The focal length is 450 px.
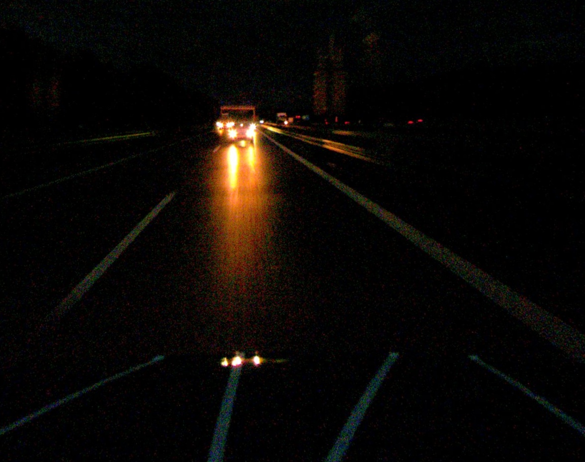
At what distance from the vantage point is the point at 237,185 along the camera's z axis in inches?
452

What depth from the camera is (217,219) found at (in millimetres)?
7827

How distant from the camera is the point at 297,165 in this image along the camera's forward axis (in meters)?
15.9

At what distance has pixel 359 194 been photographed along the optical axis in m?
10.1

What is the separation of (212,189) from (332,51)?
51.4 ft

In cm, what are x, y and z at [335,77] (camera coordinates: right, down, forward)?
(246, -819, 2404)

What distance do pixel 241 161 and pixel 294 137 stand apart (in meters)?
9.91

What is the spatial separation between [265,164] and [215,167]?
6.39 feet

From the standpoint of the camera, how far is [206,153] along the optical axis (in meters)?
22.3

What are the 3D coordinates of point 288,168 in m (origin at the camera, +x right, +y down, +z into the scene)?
(-0.10, -1.99, 14.98)

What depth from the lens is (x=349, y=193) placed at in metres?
10.1

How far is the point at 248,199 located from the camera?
373 inches

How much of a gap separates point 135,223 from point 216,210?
1.58 m

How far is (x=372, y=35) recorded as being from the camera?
12992 mm

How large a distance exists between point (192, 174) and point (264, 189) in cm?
406

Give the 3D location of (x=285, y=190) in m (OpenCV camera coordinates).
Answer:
(-0.16, -0.93, 10.74)

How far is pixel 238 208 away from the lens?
28.6 ft

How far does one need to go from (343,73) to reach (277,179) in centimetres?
1390
